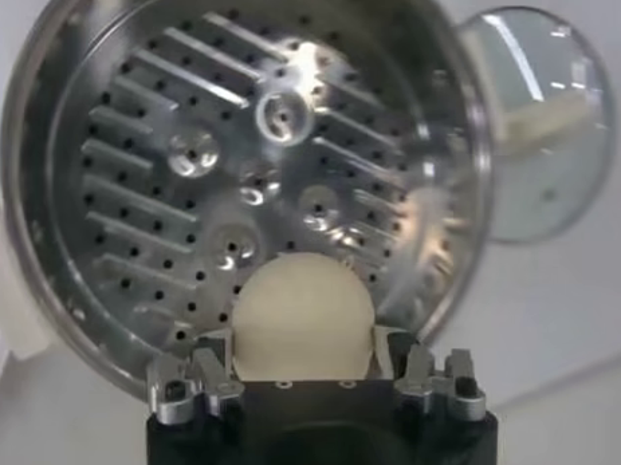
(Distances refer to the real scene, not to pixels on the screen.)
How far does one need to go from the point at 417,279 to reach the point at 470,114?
0.123 metres

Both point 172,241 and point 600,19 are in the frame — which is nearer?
point 172,241

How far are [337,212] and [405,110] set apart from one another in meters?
0.099

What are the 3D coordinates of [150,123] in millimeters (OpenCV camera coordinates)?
(-110, -75, 301)

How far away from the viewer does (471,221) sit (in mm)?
312

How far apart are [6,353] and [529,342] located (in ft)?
1.883

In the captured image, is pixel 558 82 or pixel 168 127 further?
pixel 558 82

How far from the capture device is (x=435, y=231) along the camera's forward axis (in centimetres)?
34.3

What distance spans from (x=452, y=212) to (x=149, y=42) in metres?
0.244

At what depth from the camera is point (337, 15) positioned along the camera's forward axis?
332mm

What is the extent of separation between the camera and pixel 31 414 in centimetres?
41.3

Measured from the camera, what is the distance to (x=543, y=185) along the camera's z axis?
56.4 centimetres

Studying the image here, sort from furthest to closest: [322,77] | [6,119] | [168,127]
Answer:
[322,77] > [168,127] > [6,119]

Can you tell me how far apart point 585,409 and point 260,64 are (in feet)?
1.766

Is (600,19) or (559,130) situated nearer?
(559,130)

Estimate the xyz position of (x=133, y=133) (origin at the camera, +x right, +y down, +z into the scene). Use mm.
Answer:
(-122, -68, 298)

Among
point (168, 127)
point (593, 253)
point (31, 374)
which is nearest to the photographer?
point (168, 127)

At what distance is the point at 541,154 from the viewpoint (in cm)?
56.2

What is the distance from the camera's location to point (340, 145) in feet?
1.126

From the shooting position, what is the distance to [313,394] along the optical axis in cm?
15.4

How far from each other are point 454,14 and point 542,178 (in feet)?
0.740

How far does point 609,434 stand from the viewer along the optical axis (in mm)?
493

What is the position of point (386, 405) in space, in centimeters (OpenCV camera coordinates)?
(2.5, 5.8, 15.0)
